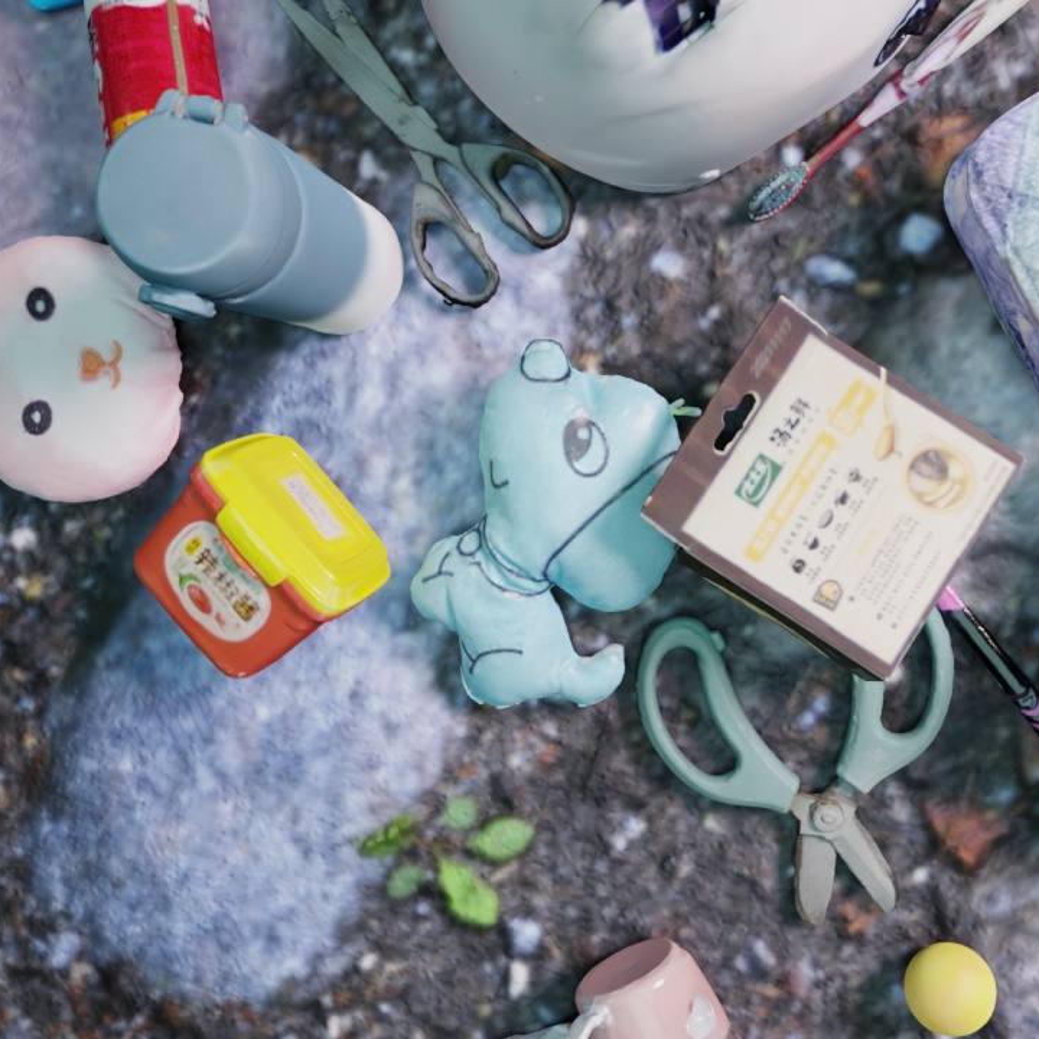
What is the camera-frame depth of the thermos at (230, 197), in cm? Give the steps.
Opposite edges: (122, 132), (376, 323)
Actual span parallel to the image plane ≈ 12.2 cm
Span in the image = √((376 − 122)² + (323 − 132)²) = 318 px
Focal length ≈ 1320 px
Distance from the camera = focal length × actual span ÷ span in the image = 1320 × 12.2 ÷ 318 = 50.6 cm
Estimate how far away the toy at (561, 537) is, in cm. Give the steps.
Opposite edges: (618, 375), (482, 705)
Actual span parallel to the image plane ≈ 16.0 cm
Span in the image = √((618 − 482)² + (705 − 375)²) = 357 px
Distance from the camera = focal length × actual span ÷ span in the image = 1320 × 16.0 ÷ 357 = 59.2 cm
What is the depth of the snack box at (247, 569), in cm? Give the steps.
Opposite edges: (201, 456), (339, 617)
Actual span parallel to the image plane ≈ 9.6 cm
Span in the image = √((339 − 201)² + (617 − 456)²) = 212 px
Distance from the camera = focal length × actual span ÷ span in the image = 1320 × 9.6 ÷ 212 = 59.8 cm
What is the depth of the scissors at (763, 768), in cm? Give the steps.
Opposite edges: (636, 694), (952, 694)
Actual span parallel to the image plane ≈ 14.5 cm
Span in the image = 952 − 636 = 316 px
Distance from the camera = focal length × actual span ÷ span in the image = 1320 × 14.5 ÷ 316 = 60.6 cm
